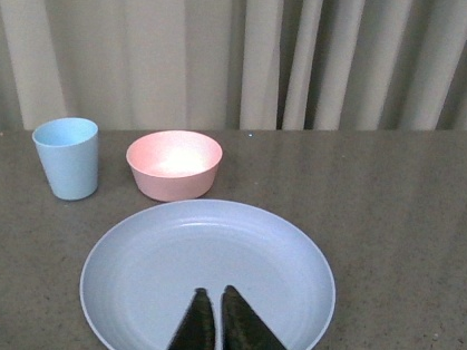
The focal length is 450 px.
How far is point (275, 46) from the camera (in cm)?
62.3
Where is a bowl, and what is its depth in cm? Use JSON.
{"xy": [174, 163], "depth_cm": 60.1}
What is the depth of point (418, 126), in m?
0.713
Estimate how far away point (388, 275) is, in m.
0.436
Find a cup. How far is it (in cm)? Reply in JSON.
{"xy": [78, 176], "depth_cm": 52.8}
